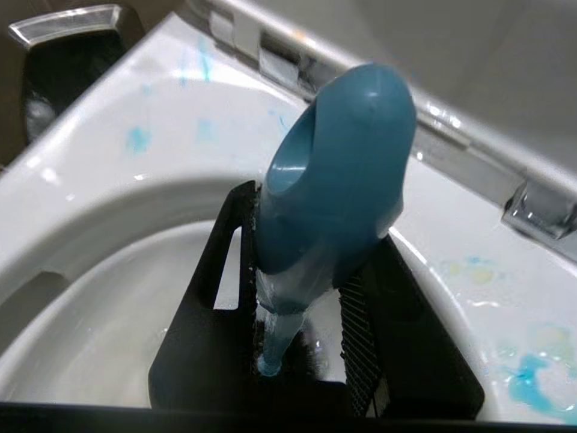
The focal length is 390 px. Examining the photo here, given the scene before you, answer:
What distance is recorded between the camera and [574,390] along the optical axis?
193 mm

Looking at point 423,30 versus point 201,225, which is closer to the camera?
point 423,30

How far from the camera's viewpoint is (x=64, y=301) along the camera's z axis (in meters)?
0.25

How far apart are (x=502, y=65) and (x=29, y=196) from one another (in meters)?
0.25

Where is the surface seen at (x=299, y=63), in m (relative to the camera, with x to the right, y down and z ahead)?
(0.007, -0.093, 0.234)

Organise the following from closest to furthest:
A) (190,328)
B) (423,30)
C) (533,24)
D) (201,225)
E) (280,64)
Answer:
(190,328) < (533,24) < (423,30) < (280,64) < (201,225)

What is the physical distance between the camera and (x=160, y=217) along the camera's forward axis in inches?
10.06

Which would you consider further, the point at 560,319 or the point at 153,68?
the point at 153,68

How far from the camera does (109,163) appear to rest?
22.8 cm

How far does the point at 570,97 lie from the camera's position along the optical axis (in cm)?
16.3

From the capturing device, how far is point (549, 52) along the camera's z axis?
0.507 feet

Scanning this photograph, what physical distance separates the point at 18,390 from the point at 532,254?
1.103 feet

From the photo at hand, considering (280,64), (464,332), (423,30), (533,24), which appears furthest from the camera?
(280,64)

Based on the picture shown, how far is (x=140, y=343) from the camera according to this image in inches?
12.31

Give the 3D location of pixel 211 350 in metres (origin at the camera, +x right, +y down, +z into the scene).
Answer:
(-0.014, 0.025, 0.071)

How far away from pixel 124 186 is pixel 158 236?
0.06 meters

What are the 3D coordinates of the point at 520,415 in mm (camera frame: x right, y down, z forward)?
(110, 95, 189)

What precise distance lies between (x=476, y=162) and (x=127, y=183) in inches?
7.87

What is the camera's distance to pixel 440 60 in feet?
0.60

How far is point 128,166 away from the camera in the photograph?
8.97 inches

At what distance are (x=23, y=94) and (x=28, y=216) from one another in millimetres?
301

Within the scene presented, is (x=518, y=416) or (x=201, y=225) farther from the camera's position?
(x=201, y=225)

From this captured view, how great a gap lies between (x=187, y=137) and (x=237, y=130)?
0.03 metres
